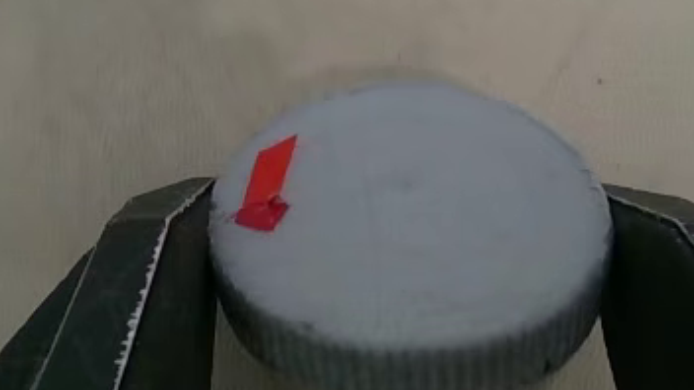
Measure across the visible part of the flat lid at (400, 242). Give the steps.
Real size ≈ 4.4 cm
Edge pixels: (209, 242), (610, 242)
Size in pixels = 610 - 209 = 401 px
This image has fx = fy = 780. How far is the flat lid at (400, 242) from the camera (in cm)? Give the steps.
Distance = focal length · real size / size in pixels = 780 · 4.4 / 401 = 8.6 cm
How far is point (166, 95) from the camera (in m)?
0.126
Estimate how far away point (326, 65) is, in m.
0.132
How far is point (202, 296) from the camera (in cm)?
8.6
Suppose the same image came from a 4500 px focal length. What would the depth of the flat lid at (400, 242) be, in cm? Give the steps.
Distance = focal length · real size / size in pixels = 4500 · 4.4 / 401 = 49.4 cm
